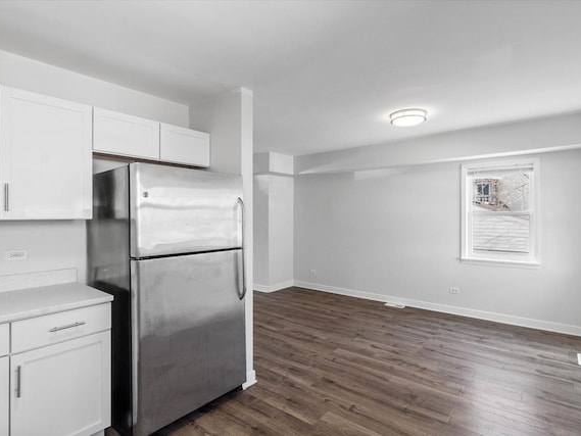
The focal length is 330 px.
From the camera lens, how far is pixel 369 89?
9.34 feet

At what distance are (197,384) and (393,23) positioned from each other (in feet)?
8.55

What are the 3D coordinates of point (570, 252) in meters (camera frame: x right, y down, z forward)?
(3.26, 0.40, 3.74)

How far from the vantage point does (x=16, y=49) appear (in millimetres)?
2174

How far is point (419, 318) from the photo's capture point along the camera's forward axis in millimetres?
4429

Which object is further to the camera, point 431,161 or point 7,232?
point 431,161

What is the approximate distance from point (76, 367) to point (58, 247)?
92 centimetres

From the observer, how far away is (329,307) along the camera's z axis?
4976 millimetres

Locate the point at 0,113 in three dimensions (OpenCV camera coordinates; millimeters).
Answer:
(-1657, -596, 1938)

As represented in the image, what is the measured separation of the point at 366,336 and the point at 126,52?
11.5 feet

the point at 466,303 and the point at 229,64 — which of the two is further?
the point at 466,303

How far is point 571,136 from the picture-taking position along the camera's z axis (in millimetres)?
3451

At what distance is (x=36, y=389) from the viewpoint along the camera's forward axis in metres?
1.79

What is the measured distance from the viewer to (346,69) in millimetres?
2453

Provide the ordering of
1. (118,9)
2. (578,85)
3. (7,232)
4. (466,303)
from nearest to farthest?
(118,9) → (7,232) → (578,85) → (466,303)

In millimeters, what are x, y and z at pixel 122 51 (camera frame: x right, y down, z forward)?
(-1094, -1083, 2181)

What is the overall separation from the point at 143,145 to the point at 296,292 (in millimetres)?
4057

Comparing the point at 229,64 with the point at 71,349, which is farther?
the point at 229,64

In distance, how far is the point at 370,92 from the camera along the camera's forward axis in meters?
2.92

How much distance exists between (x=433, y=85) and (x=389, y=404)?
8.42ft

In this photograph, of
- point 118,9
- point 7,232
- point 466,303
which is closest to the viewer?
point 118,9

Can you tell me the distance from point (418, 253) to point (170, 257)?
3877 mm

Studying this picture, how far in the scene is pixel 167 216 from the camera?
2150 millimetres
